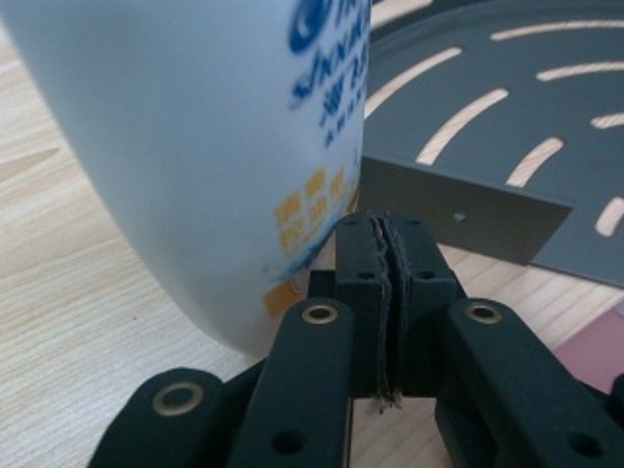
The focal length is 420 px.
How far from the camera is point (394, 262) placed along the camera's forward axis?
0.088 metres

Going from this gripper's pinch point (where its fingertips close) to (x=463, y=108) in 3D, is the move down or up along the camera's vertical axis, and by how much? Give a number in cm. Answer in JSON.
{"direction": "up", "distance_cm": 7.2}

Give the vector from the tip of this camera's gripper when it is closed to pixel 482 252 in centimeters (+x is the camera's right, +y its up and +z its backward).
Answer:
(5.2, 0.0, -5.4)

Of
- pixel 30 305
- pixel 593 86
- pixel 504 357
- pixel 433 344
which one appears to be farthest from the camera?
pixel 593 86

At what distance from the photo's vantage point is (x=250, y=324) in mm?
117

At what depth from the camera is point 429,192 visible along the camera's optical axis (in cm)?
14.8

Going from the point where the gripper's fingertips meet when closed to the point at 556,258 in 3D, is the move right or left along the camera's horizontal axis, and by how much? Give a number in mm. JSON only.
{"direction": "right", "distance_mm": 81}

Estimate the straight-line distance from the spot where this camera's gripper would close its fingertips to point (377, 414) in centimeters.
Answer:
5.8

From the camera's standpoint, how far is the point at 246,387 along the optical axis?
0.069 m

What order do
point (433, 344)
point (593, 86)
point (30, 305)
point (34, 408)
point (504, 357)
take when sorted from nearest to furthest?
point (504, 357) < point (433, 344) < point (34, 408) < point (30, 305) < point (593, 86)

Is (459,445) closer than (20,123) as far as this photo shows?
Yes

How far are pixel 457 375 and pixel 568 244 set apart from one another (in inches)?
4.87

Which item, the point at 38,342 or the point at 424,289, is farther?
the point at 38,342

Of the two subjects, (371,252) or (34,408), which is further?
(34,408)

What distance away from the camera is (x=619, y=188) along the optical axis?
0.180 m

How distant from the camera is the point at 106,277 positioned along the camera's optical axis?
171 mm

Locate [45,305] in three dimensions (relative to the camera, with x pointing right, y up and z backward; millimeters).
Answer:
(-100, -27, -166)

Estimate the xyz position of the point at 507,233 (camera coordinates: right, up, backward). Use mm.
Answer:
(72, 0, -151)

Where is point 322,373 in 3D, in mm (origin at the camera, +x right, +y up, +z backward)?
(2, -20, -60)

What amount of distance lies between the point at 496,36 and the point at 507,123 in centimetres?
7.3

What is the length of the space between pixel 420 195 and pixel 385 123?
6.8 centimetres

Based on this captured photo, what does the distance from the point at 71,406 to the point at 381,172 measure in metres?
0.131

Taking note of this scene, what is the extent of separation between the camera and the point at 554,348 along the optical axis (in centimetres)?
14.5

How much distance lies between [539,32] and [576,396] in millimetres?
255

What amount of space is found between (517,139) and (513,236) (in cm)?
7.0

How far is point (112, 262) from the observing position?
6.87 inches

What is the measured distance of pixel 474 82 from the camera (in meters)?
0.220
